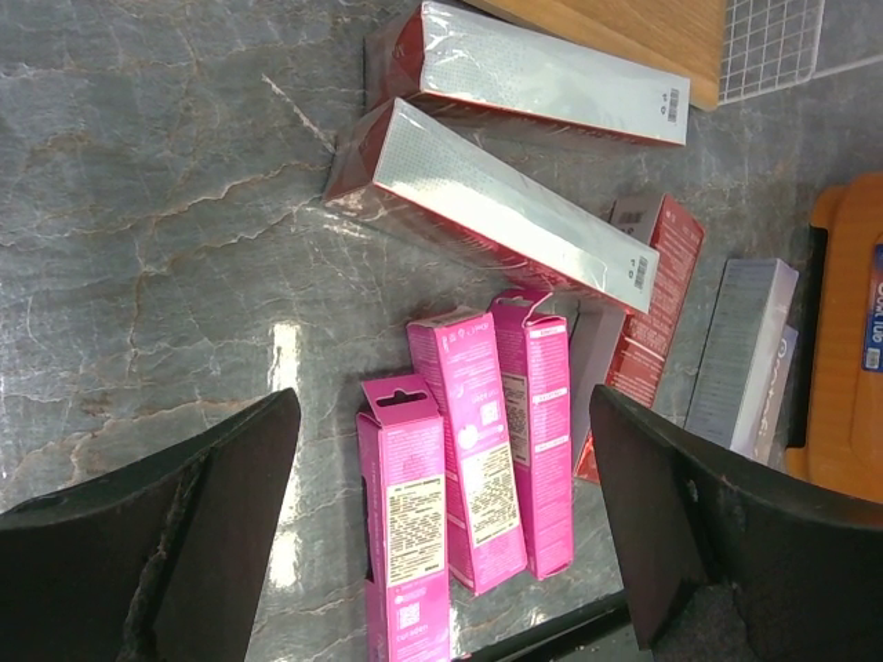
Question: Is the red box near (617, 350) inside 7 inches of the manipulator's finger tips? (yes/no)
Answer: No

